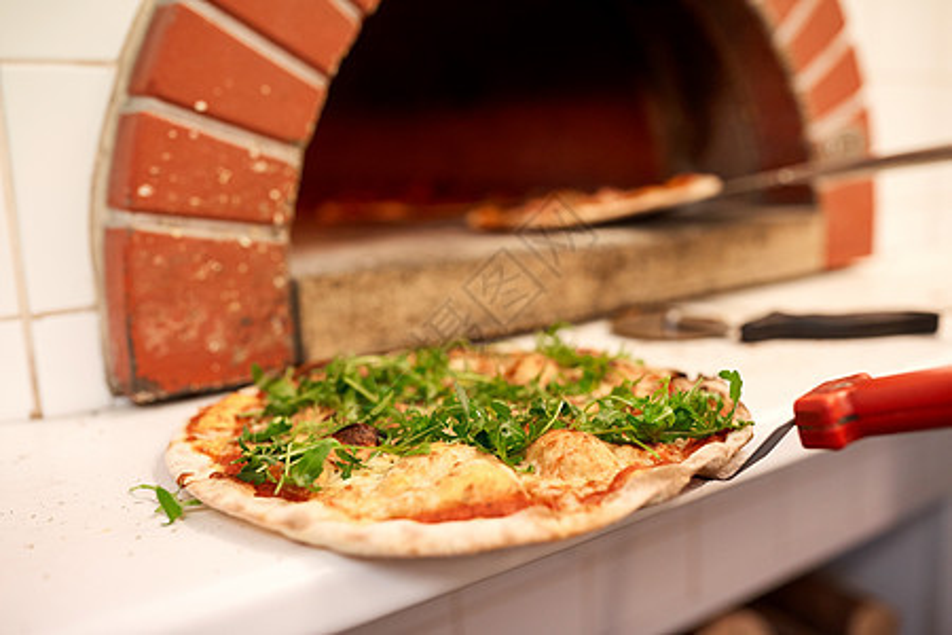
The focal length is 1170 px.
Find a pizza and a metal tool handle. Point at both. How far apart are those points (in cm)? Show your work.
Pizza: pixel (458, 445), depth ≈ 55.6 cm
Metal tool handle: pixel (838, 324), depth ≈ 79.5 cm
Difference in the image plane ≈ 26.0 cm
Depth difference = 79.5 - 55.6 = 23.9 cm
Straight-line distance = √(difference in the image plane² + depth difference²) = √(26.0² + 23.9²) = 35.3 cm
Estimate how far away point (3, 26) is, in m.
0.680
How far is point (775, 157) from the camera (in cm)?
117.0
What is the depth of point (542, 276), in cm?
89.8
